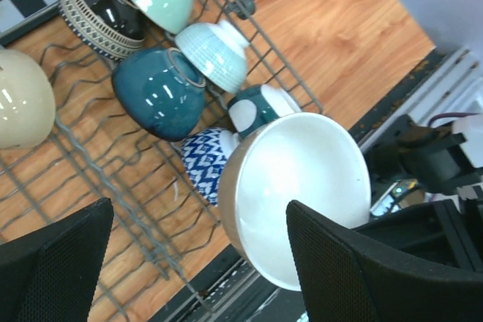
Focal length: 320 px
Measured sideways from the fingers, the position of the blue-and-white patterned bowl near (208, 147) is 0.3 inches right.
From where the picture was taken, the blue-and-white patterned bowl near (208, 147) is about 14.6 inches away.
